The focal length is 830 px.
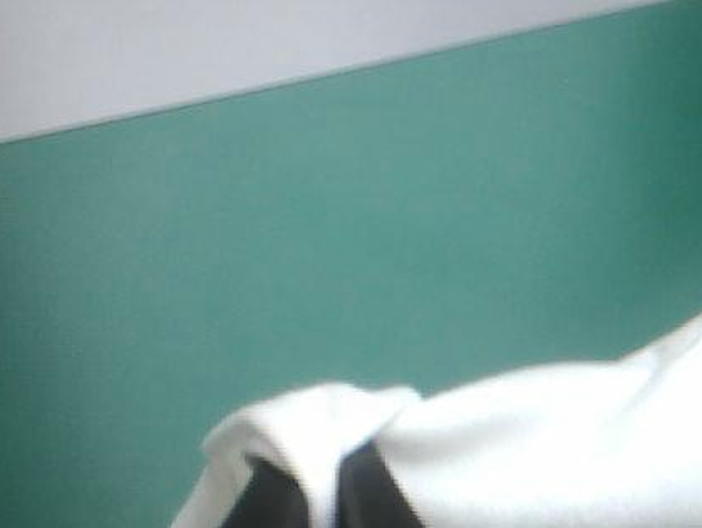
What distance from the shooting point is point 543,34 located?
77.3cm

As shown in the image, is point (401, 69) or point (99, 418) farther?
point (401, 69)

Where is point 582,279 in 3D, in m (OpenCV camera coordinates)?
(0.170, 0.011, 0.619)

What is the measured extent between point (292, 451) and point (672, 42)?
2.548ft

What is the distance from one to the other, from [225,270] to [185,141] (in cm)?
12.6

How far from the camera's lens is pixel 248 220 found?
0.614 meters

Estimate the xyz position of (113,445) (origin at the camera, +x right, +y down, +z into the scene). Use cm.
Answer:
(-14.6, 11.2, 50.5)

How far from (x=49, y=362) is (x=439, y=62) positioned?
1.368 feet

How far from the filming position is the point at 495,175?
0.668 m

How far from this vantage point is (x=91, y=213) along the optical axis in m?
0.601

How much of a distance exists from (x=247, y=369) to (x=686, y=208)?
0.374m

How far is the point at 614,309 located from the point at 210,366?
29.2 cm

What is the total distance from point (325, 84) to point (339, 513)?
63.4 cm

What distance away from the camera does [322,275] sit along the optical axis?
0.594 metres

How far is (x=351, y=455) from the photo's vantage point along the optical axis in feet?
0.352

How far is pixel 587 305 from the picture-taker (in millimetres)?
606

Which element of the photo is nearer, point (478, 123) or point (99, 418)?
point (99, 418)

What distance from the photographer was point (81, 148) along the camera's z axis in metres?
0.634

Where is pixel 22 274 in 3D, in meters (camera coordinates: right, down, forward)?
(-0.226, 0.007, 0.566)

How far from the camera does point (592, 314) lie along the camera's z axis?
1.975ft
